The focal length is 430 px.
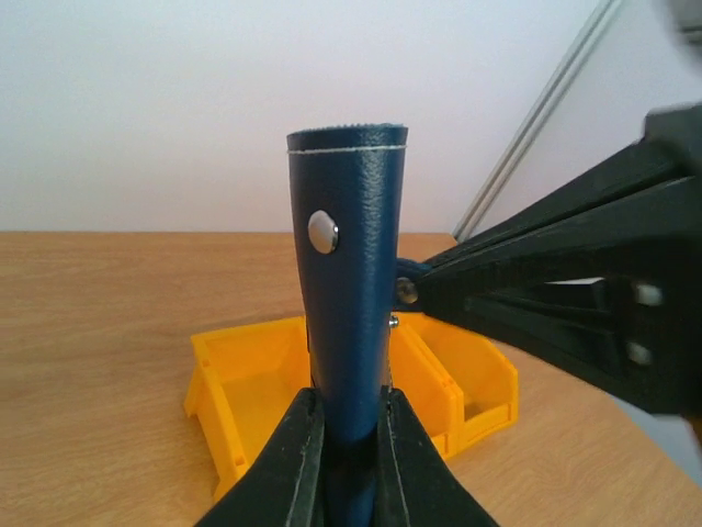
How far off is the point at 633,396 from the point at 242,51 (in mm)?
505

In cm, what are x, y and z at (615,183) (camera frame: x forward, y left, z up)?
(11.4, -7.2, 2.0)

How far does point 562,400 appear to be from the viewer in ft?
2.109

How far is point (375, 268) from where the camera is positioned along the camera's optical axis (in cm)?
6.7

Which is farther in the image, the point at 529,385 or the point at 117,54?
the point at 529,385

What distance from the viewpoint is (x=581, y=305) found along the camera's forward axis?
0.462 feet

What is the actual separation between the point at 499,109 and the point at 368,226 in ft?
2.640

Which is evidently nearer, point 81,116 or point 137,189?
point 81,116

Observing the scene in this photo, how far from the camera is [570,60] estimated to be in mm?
759

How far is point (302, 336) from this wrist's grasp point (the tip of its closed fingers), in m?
0.345

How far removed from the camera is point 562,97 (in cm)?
79.0

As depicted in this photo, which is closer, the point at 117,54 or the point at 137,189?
the point at 117,54

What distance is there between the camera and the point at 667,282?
0.094 metres

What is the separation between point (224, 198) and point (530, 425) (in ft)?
1.717

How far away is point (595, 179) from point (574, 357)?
5.2cm

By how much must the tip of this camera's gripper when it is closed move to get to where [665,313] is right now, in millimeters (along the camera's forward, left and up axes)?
(3, -73, 21)

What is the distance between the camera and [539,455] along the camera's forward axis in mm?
538

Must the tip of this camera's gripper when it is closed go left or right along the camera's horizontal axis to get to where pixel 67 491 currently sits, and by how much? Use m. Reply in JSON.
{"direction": "left", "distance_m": 0.213}

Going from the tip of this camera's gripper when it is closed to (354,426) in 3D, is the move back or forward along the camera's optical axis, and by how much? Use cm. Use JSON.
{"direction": "back", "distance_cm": 1.8}

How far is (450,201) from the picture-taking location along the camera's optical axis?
0.882m

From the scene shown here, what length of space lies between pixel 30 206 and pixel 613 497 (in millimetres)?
782

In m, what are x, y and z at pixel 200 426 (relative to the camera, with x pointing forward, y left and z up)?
(0.401, 0.138, -0.156)

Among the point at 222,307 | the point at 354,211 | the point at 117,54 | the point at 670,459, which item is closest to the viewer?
the point at 354,211

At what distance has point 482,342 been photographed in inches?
21.69

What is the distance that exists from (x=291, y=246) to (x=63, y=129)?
1.098 feet

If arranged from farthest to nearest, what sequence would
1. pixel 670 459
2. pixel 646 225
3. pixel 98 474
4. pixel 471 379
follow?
pixel 670 459 > pixel 471 379 > pixel 98 474 > pixel 646 225

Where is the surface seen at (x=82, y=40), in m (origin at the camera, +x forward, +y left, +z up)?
(0.409, 0.255, 0.212)
